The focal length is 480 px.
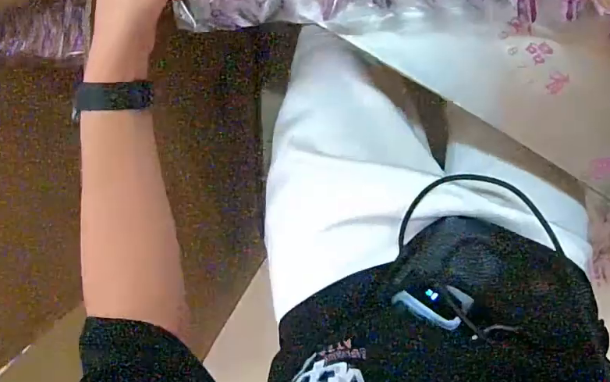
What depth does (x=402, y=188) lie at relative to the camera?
1.538 feet

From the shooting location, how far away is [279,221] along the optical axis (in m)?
0.509

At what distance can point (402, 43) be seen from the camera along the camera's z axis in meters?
0.369

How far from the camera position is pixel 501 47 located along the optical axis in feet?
1.149

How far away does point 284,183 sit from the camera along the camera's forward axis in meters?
0.510
